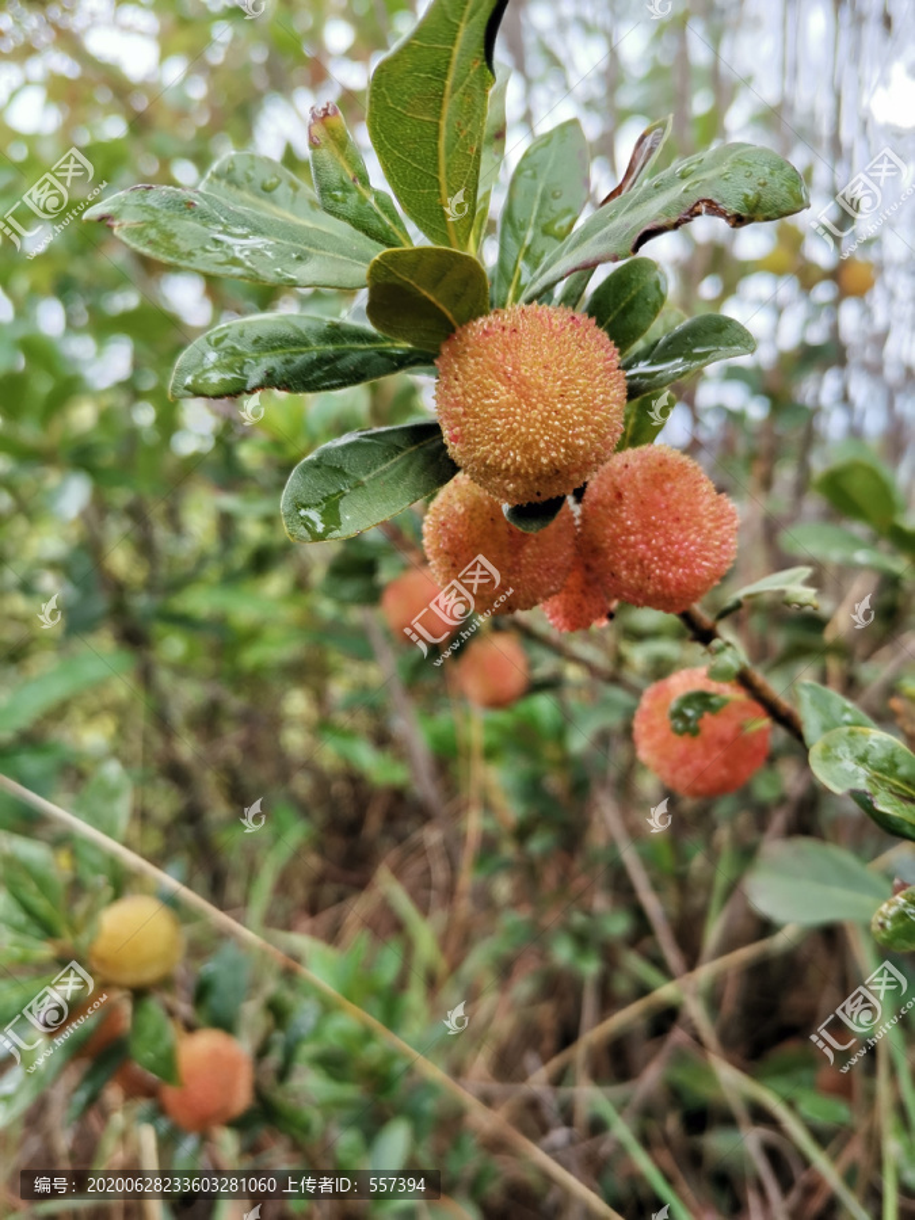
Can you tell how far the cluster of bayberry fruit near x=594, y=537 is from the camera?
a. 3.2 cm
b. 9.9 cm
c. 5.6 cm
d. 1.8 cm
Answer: b. 9.9 cm
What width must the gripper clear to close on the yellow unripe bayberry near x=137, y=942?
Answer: 1.3 cm.
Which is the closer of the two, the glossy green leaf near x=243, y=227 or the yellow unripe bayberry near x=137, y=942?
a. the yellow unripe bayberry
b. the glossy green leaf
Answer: b. the glossy green leaf
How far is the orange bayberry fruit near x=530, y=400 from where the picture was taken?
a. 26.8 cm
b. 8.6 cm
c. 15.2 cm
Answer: b. 8.6 cm
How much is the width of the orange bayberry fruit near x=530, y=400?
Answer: 1.5 cm.
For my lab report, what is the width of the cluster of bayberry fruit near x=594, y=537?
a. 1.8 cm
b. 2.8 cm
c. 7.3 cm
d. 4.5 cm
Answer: b. 2.8 cm
